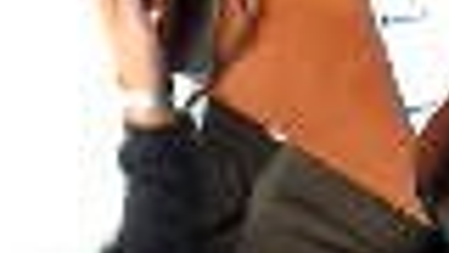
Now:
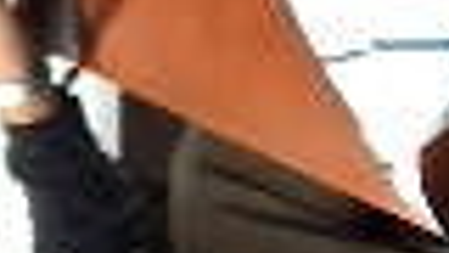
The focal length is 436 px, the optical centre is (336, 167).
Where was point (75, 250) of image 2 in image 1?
[159, 242]
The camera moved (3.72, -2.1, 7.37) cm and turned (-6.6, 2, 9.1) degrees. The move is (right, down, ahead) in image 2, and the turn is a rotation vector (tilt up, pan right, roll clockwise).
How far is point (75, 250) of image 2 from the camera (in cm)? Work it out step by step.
Same point in image 1: (159, 242)
Lens distortion: too large to triangulate
Depth by eye ≈ 35.9 cm
